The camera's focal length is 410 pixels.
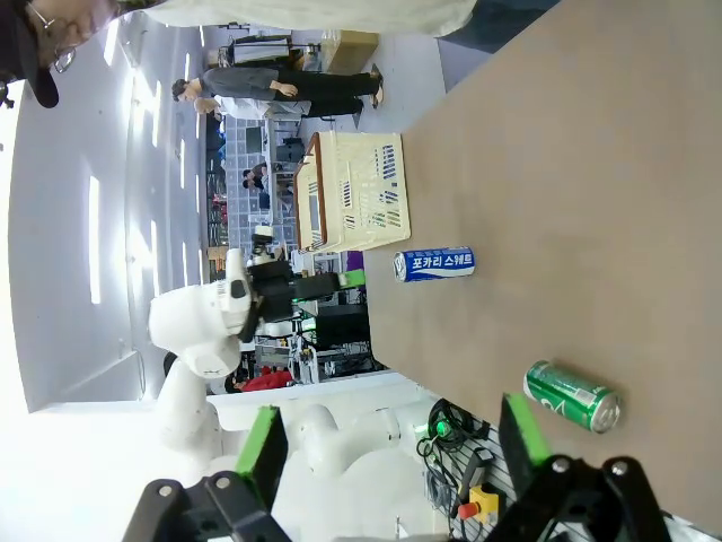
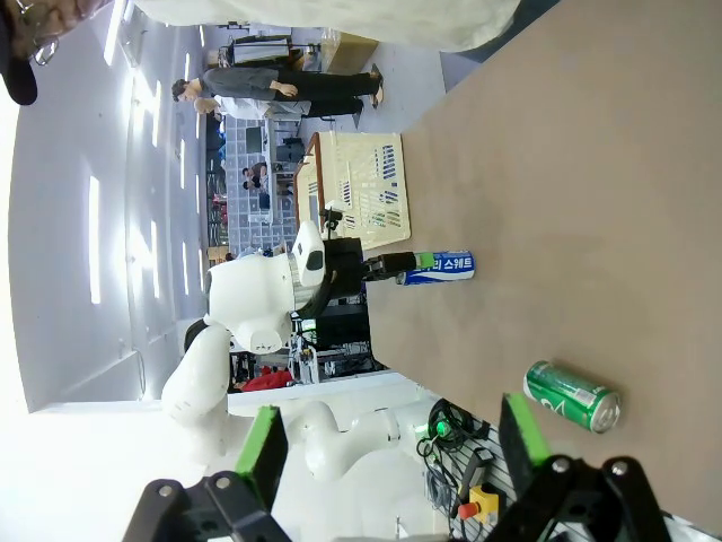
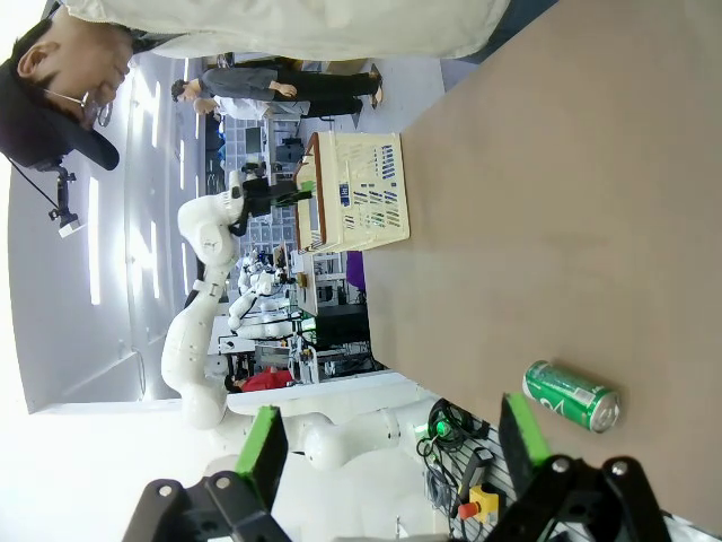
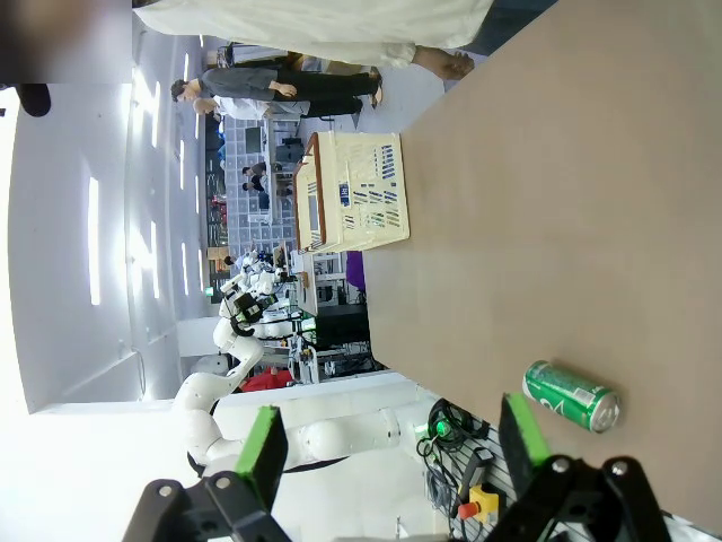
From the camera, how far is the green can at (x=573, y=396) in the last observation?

~40.2 centimeters

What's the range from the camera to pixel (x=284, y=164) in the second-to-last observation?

~666.8 centimeters

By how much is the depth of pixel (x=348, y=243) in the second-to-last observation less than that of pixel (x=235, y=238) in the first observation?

491.4 centimeters

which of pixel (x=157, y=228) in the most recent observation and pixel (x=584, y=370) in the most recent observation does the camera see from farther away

pixel (x=157, y=228) in the most recent observation

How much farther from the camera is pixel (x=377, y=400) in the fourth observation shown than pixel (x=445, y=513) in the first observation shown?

98.8 centimeters

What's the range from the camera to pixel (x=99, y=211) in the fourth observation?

~300.5 centimeters

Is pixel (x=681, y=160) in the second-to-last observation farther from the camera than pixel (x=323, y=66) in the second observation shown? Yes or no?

no

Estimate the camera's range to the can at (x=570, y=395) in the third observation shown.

~40.8 centimeters

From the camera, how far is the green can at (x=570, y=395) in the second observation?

~40.8 centimeters

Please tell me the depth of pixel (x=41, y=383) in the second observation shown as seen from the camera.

~179.7 centimeters

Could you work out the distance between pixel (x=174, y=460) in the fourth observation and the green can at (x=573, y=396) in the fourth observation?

~198.2 centimeters

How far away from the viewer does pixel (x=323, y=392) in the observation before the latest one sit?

~202.9 centimeters

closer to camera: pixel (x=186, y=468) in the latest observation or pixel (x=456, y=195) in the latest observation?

pixel (x=456, y=195) in the latest observation

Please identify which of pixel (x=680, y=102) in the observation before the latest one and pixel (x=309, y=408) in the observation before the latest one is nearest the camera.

pixel (x=680, y=102) in the observation before the latest one

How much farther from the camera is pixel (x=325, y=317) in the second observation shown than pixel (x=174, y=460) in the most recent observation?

167.3 centimeters

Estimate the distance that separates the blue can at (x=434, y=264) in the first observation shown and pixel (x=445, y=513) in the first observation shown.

~84.8 centimeters

